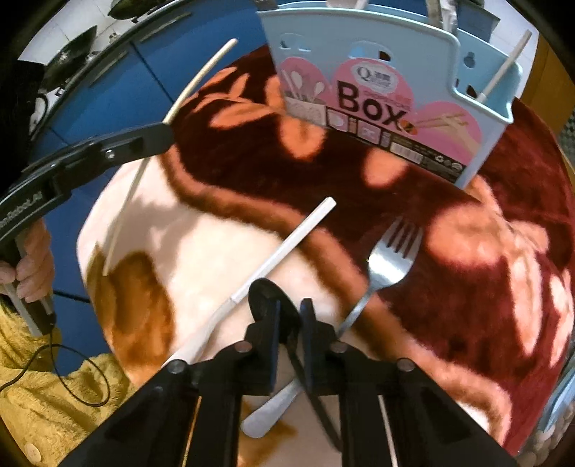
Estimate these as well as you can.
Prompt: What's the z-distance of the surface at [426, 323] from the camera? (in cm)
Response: 10.5cm or so.

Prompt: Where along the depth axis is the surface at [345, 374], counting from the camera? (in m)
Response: It's roughly 0.065m from the lens.

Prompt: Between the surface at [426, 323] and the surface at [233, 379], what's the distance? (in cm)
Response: Just about 10.8cm.

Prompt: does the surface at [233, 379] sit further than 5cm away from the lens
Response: Yes

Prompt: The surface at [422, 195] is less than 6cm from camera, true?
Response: No

